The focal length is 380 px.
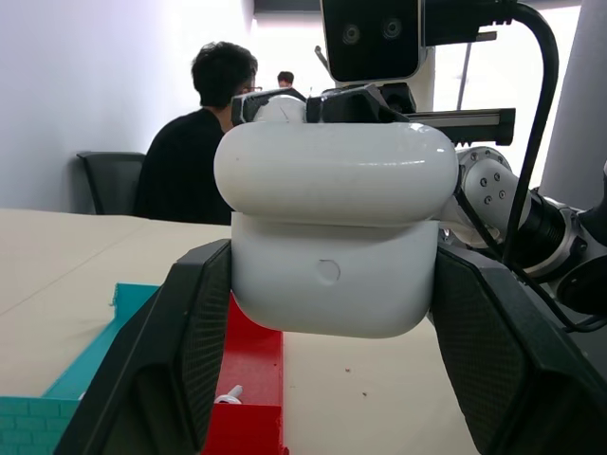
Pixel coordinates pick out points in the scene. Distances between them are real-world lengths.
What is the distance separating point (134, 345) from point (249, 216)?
0.122 ft

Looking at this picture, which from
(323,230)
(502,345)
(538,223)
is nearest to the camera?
(502,345)

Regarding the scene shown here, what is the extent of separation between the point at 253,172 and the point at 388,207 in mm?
29

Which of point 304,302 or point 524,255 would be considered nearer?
point 304,302

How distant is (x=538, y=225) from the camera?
0.833 feet

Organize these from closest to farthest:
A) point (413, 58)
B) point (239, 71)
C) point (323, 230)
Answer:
point (323, 230), point (413, 58), point (239, 71)

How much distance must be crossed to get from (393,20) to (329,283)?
0.120m

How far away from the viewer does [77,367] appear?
286 millimetres

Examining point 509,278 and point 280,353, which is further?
point 280,353

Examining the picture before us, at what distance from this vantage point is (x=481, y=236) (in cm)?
24.7

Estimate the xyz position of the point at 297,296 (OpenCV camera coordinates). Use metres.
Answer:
(-0.001, 0.016, 0.089)

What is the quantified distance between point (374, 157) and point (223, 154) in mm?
33

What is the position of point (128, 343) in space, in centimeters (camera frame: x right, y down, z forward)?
(-3.0, 2.0, 6.3)

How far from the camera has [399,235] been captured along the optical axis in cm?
8.4

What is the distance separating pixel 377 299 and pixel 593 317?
288 millimetres

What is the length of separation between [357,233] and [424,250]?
0.053 feet

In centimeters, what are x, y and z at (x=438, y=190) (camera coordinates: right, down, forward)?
(2.8, -0.8, 7.7)

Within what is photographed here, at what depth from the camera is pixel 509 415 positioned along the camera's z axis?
6.2 centimetres

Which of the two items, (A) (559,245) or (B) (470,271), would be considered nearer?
(B) (470,271)

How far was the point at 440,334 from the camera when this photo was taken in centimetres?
8.8

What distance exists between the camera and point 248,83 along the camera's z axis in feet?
3.444

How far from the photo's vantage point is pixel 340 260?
8.6 centimetres

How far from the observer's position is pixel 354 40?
15.4cm
